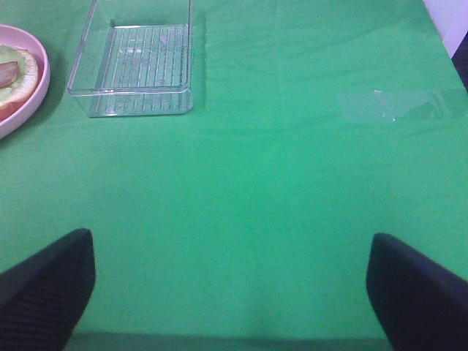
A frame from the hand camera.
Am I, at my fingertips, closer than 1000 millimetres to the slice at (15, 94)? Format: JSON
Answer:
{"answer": true}
